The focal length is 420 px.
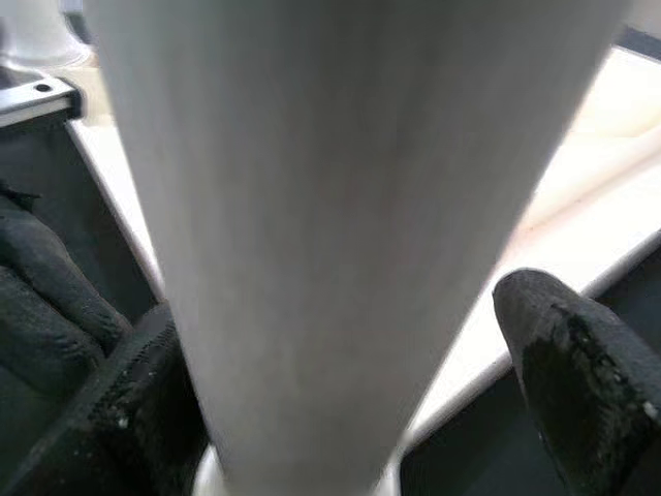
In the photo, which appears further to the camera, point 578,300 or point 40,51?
point 40,51

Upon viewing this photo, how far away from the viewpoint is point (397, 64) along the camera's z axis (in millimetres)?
34

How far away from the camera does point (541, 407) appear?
0.07m

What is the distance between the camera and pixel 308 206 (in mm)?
43

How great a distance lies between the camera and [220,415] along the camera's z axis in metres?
0.06

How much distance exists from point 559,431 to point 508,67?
61 mm

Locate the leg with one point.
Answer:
(341, 208)

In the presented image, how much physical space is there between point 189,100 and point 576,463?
0.07 metres

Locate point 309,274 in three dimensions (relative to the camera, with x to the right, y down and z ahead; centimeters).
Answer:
(-0.2, 0.3, 4.8)

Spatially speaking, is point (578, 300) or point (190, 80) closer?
point (190, 80)

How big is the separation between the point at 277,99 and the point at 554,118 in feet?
0.09

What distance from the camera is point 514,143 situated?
41 millimetres

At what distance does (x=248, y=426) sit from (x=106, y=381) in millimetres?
22

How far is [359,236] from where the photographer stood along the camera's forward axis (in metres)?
0.04

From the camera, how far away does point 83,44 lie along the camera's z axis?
0.32 m

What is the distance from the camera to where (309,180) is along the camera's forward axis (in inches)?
1.61

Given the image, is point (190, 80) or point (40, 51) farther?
point (40, 51)

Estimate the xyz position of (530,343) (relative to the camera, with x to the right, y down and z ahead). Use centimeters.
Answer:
(3.8, 1.9, 7.9)
